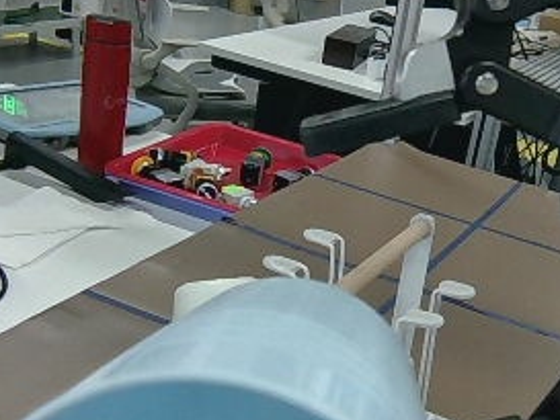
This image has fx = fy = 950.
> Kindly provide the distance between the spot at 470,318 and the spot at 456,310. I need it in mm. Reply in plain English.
I'd say 18 mm.
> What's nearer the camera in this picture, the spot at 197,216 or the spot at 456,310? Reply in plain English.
The spot at 456,310, by the look of it.
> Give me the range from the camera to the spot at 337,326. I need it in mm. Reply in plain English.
About 186 mm.
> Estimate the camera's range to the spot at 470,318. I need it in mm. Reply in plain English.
Looks like 960 mm.
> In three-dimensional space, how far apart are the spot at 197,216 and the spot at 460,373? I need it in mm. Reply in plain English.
Somewhere around 512 mm.
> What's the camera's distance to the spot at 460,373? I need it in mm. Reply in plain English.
The camera is 851 mm from the spot at 460,373.
